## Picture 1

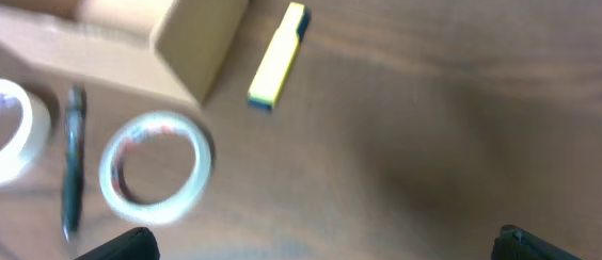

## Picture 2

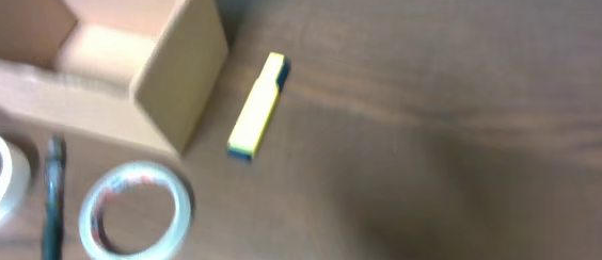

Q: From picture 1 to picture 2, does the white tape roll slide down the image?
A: Yes.
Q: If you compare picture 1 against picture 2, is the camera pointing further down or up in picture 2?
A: Up.
